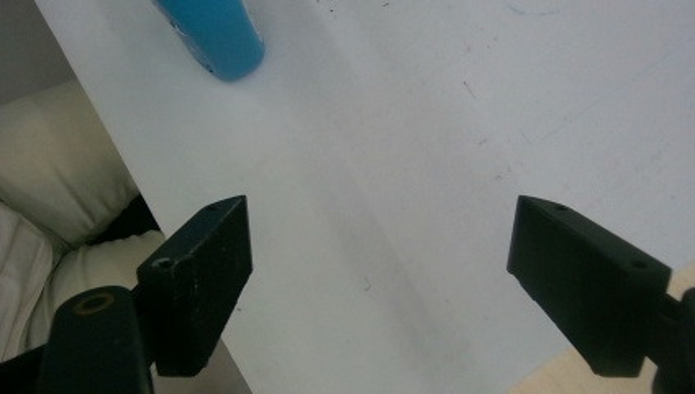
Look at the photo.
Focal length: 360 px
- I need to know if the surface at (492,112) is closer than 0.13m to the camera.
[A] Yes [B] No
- B
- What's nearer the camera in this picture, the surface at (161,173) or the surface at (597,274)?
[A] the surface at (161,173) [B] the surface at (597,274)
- B
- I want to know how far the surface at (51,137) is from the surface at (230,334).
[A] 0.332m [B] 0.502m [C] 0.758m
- A
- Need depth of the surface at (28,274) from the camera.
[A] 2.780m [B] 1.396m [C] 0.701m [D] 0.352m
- D
